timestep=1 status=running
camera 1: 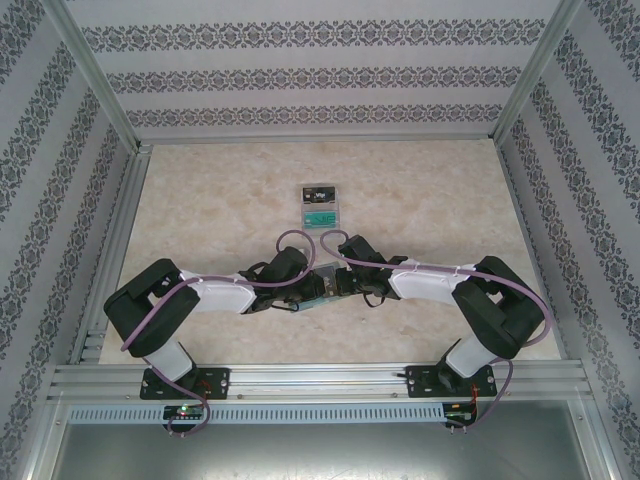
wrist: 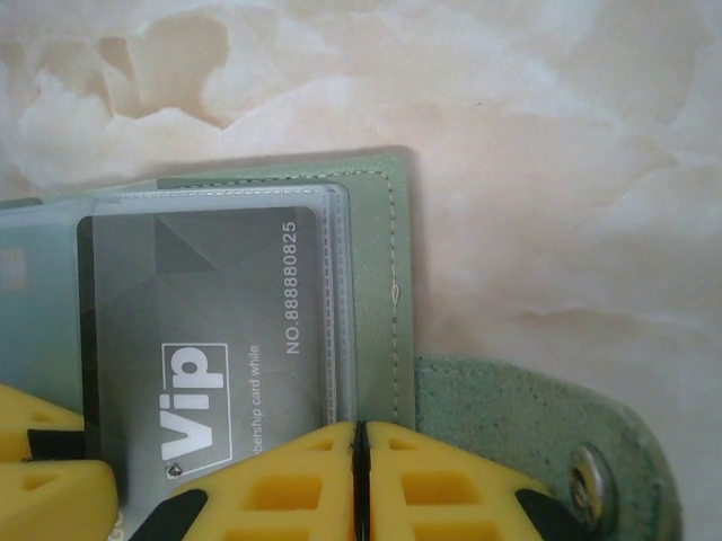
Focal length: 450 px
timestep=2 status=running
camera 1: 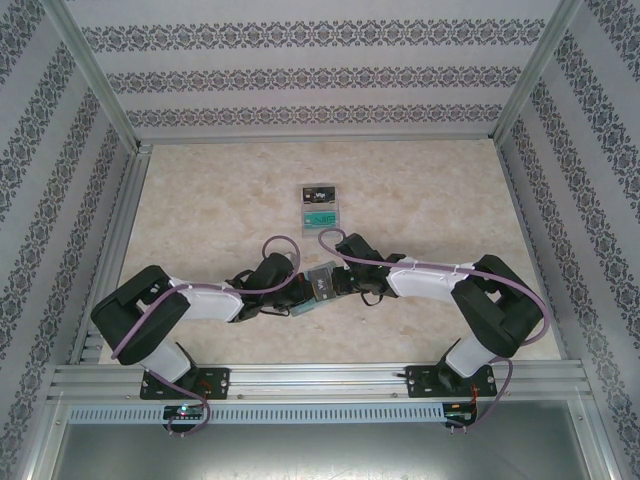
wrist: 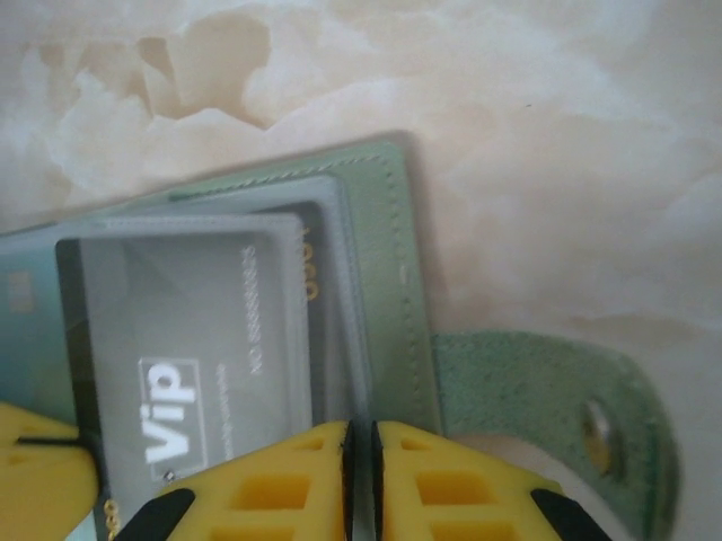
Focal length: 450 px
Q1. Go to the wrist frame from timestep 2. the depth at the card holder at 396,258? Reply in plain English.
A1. The card holder at 396,258 is at a depth of 0.092m.

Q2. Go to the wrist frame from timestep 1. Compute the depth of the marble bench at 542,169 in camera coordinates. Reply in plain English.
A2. In camera coordinates, the marble bench at 542,169 has a depth of 0.086m.

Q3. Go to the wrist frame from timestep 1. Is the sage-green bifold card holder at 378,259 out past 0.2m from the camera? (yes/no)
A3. No.

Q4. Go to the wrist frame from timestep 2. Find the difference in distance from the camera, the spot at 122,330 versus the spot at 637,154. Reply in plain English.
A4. Depth-wise, the spot at 122,330 exceeds the spot at 637,154 by 0.023m.

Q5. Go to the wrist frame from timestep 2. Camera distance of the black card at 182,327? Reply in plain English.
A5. The depth of the black card at 182,327 is 0.099m.

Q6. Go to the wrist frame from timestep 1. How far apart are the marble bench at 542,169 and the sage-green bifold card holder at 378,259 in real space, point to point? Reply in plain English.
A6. The distance from the marble bench at 542,169 to the sage-green bifold card holder at 378,259 is 0.036m.

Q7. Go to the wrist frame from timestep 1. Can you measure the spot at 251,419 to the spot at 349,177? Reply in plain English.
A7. Measured in 3D, the distance from the spot at 251,419 to the spot at 349,177 is 0.055m.

